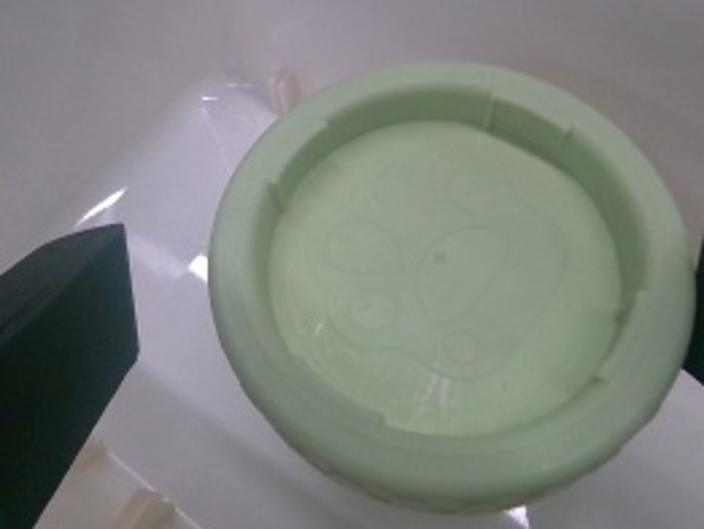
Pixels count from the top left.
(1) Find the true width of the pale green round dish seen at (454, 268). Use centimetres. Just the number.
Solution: 7.7
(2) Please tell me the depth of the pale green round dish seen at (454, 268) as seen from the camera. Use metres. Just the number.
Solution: 0.104
